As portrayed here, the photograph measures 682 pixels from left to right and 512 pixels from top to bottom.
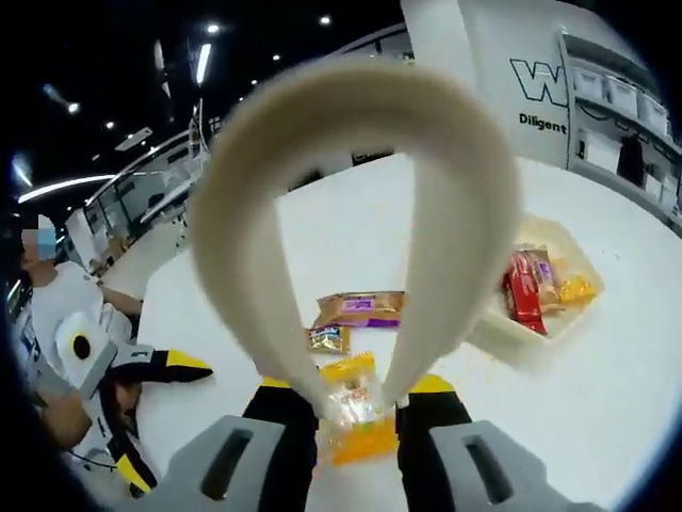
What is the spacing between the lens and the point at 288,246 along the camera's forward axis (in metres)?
0.33

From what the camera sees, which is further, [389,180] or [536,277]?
[389,180]

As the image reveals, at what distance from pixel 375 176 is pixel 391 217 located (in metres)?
0.24

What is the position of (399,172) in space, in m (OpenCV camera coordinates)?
(0.119, -0.238, 0.535)

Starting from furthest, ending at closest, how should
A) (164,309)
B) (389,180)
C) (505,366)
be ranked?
1. (389,180)
2. (164,309)
3. (505,366)

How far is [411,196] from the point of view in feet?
1.29

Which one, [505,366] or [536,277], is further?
[536,277]

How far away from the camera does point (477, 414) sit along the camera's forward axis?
0.360ft

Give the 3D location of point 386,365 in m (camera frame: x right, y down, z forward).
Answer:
(0.026, 0.077, 0.159)

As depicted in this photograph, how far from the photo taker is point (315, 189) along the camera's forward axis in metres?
0.53

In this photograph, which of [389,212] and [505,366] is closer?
[505,366]

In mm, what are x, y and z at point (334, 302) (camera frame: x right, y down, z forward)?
(-17, 33, 197)

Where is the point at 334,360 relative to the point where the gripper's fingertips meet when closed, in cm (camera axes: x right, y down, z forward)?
(-2.6, 2.0, 4.0)

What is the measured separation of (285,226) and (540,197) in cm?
52.2

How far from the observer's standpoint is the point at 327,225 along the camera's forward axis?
354 mm

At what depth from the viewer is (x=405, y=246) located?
0.27 metres

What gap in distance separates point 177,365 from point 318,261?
20.7 centimetres

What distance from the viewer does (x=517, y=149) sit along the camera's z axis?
1.74 metres

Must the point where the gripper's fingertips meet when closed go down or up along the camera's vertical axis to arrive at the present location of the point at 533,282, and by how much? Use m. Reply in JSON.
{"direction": "up", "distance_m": 0.041}

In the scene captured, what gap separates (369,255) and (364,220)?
9.6 centimetres

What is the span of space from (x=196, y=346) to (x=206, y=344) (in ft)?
0.05

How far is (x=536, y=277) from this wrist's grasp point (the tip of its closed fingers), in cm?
16.0

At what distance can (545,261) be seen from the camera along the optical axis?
161 millimetres

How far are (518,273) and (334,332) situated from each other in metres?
0.17

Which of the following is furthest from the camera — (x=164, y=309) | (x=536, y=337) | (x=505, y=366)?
(x=164, y=309)

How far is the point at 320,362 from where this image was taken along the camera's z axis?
0.553 feet

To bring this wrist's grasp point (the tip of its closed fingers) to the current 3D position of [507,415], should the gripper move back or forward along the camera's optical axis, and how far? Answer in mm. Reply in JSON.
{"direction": "back", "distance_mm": 27}
